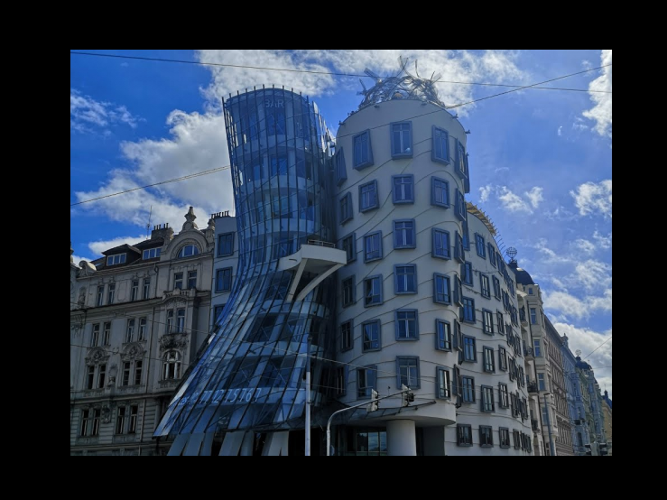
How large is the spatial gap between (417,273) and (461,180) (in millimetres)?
7330

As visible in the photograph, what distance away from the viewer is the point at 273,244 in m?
42.0

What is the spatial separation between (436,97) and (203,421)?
23596 millimetres

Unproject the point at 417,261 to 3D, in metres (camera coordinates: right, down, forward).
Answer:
(4.55, 0.61, 37.17)

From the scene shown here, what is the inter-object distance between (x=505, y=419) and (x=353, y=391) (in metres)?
13.8

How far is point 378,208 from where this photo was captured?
38640 millimetres

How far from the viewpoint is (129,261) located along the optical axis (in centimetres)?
5177

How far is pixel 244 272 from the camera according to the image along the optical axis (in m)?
42.9

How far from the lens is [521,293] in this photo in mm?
67966

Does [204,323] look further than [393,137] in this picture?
Yes

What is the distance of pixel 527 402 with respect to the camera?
5587 centimetres

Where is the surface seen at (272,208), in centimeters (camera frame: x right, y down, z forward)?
(-380, -254, 4259)

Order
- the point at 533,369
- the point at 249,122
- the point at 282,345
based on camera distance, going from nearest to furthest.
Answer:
the point at 282,345 → the point at 249,122 → the point at 533,369

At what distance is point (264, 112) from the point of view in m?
44.4

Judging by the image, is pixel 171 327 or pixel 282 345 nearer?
pixel 282 345

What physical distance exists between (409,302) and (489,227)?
19566 mm

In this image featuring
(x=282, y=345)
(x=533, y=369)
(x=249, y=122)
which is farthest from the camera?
(x=533, y=369)

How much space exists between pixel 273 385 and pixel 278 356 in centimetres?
203

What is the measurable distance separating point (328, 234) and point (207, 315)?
1114 cm

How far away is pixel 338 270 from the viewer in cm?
4065

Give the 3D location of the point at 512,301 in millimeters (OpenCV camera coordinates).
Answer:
(15076, 4378, 57724)

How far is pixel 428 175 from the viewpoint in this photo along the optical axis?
3852 cm

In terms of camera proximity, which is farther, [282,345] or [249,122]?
[249,122]
